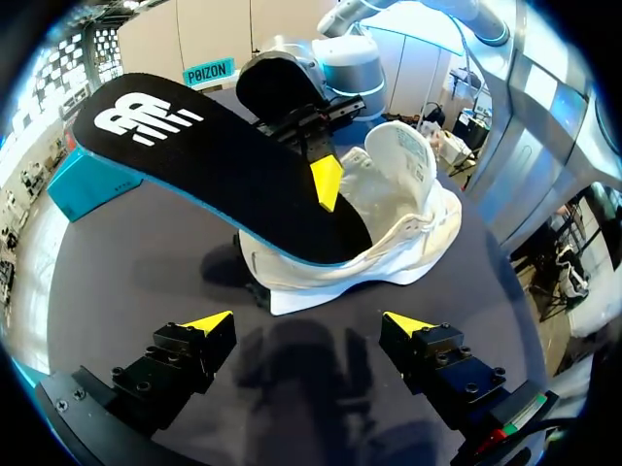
How much more remote from the camera is pixel 273,226 than the insole near 214,165? Pixel 273,226 is farther from the camera than the insole near 214,165 by 0.8 inches.
Where along the depth axis is pixel 273,383, counting from the camera? From the viewpoint of this photo, pixel 273,383 is 6.3 inches away.
Quick one: depth of pixel 415,79? In this image, the depth of pixel 415,79 is roughly 65.0 inches.
If I'm looking through this camera, how far away is pixel 429,250? In this image, the depth of pixel 429,250 is roughly 7.7 inches.
